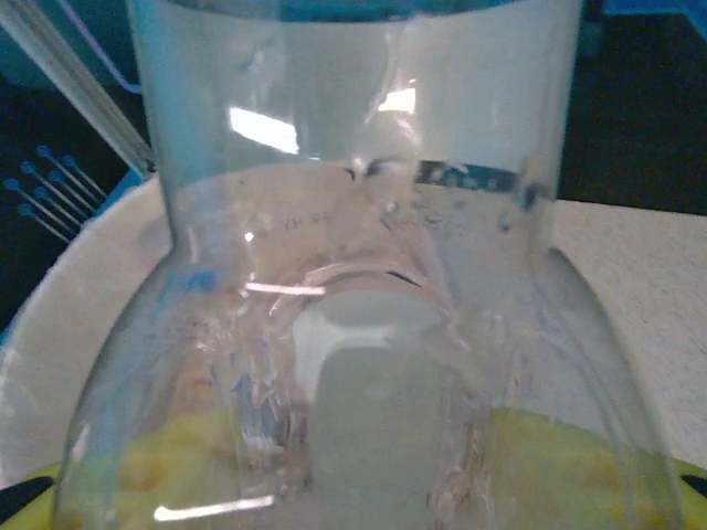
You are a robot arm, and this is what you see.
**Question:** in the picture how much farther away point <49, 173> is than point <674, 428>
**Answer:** Looks like 30.1 centimetres.

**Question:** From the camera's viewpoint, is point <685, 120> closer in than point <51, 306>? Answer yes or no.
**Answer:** no

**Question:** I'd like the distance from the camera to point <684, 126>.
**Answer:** Point <684, 126> sits about 44.3 centimetres away.

